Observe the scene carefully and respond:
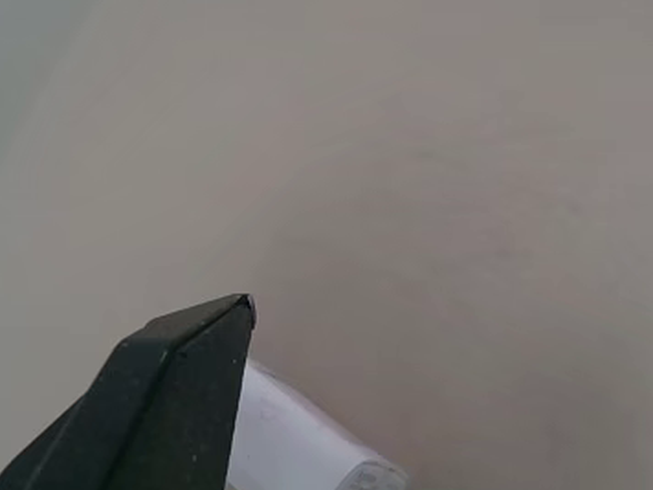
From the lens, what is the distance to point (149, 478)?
0.225 ft

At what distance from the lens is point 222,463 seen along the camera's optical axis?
0.092 m

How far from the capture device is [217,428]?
0.089 meters

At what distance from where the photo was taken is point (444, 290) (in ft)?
0.594

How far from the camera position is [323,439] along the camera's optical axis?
15.2 centimetres

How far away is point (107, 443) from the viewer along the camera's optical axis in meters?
0.066

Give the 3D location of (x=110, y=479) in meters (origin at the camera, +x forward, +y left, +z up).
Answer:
(0.063, 0.018, -0.020)

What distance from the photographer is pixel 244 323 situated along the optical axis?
10.3 cm

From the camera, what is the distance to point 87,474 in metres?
0.063

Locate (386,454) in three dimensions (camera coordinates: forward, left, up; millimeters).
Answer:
(167, -14, -49)

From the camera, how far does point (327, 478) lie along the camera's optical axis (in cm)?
14.8
